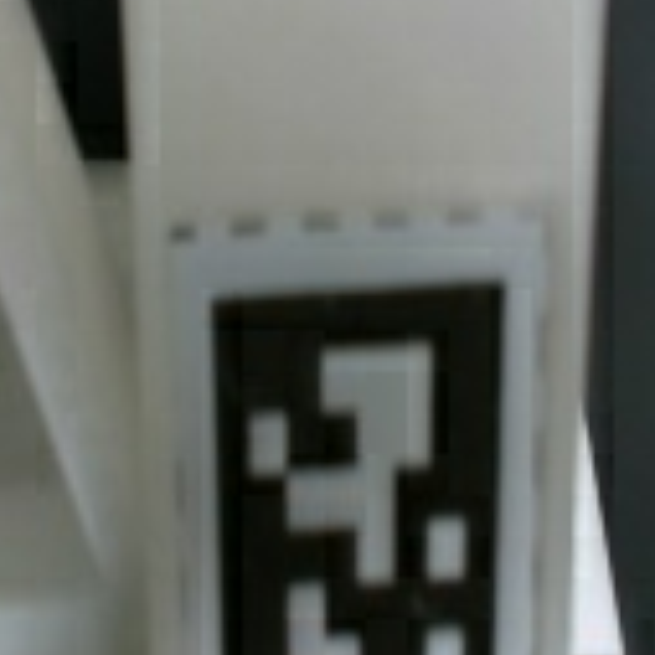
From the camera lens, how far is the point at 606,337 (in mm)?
199

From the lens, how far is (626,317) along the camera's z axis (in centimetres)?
19.8

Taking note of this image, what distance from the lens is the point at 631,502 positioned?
0.208 meters

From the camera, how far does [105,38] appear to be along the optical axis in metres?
0.181

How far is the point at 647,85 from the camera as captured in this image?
7.39 inches
